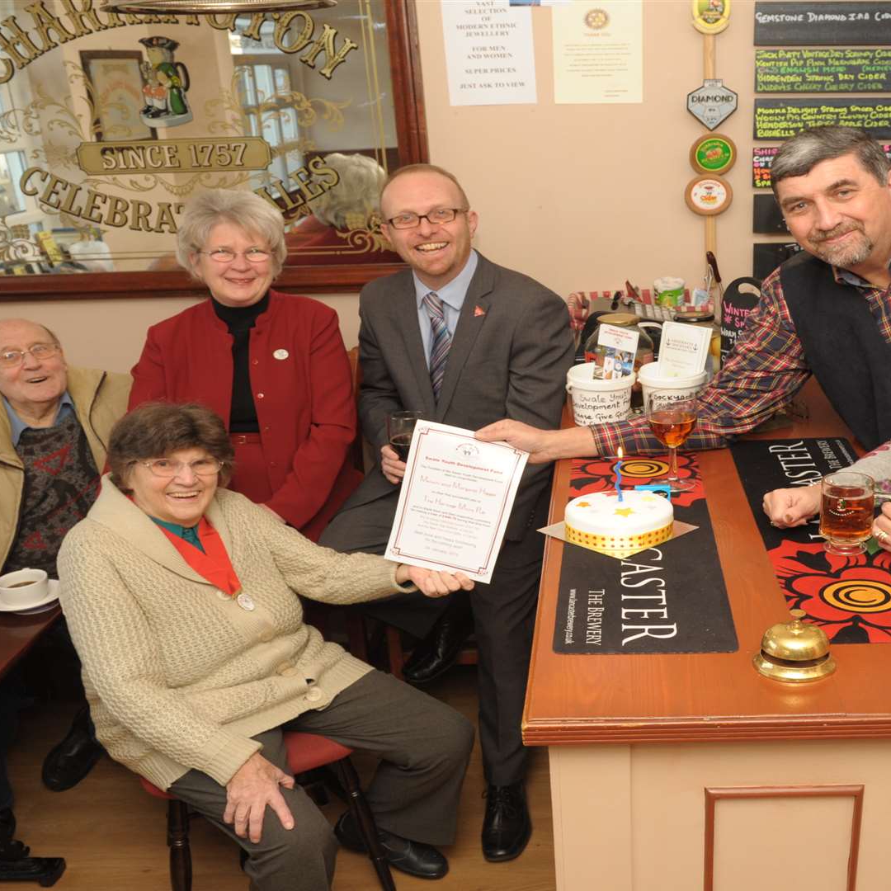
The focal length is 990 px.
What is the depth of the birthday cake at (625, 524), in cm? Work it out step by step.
Endpoints: (564, 525), (674, 520)
True span ≈ 20.7 cm
Apparent span = √((674 - 564)² + (525 - 520)²) = 110 px
Distance = focal length × true span / apparent span = 990 × 20.7 / 110 = 186.3 cm
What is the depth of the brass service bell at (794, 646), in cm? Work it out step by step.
Endpoints: (753, 663), (835, 663)
True span ≈ 11.9 cm
Apparent span = 835 - 753 = 82 px
Distance = focal length × true span / apparent span = 990 × 11.9 / 82 = 143.7 cm
